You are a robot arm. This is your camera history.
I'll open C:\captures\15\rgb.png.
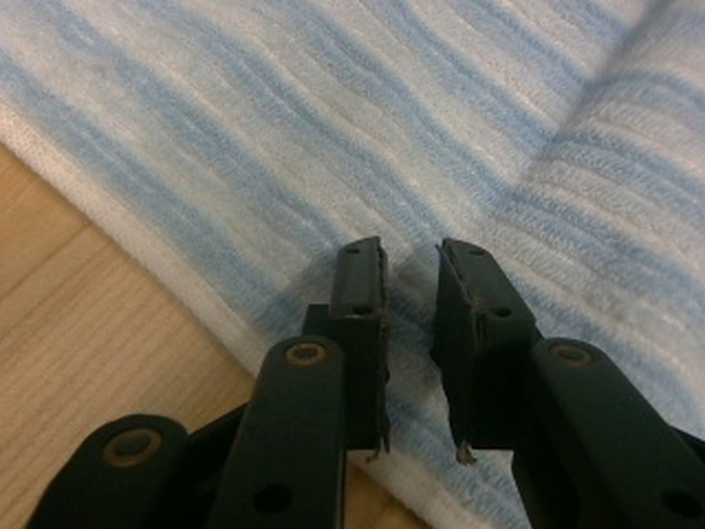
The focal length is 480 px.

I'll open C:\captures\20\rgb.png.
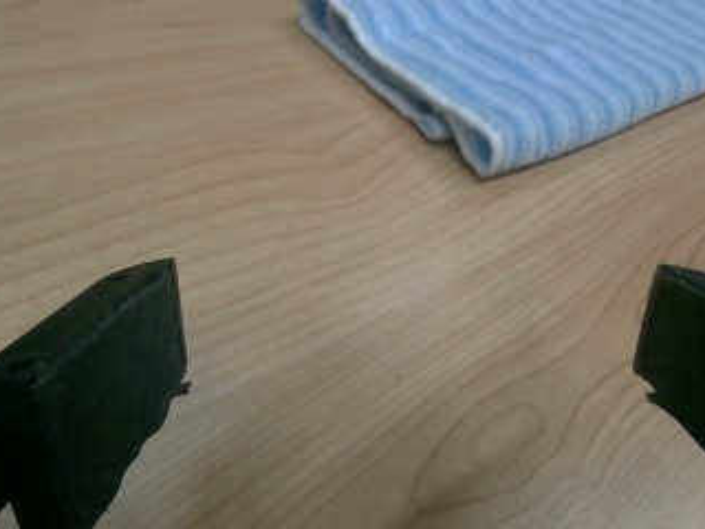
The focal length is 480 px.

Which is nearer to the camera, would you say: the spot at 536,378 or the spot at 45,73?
spot at 536,378

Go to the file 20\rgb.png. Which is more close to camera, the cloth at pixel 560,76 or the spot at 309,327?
spot at 309,327

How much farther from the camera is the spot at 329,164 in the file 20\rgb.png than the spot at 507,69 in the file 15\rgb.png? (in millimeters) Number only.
44

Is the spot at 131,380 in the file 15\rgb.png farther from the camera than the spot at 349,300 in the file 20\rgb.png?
No.

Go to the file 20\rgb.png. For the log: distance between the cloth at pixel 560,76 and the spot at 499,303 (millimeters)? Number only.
125

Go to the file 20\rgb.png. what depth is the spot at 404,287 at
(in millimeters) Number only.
147

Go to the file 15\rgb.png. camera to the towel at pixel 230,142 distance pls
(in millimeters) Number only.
123

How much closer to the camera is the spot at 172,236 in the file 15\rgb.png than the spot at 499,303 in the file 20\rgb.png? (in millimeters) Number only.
31

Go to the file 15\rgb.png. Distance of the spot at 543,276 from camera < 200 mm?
Yes.

